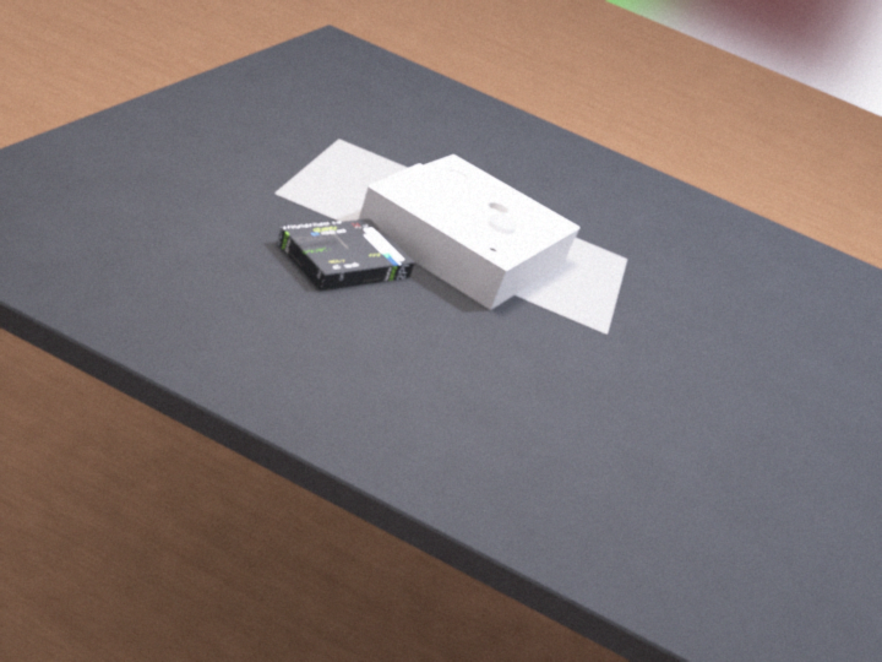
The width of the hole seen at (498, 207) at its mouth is 0.028 metres.
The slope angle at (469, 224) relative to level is 0 deg.
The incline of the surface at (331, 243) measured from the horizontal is 0 deg.
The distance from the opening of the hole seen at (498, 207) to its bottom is 0.010 metres.
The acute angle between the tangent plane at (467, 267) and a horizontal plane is 90 deg.
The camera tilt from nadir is 57 deg.
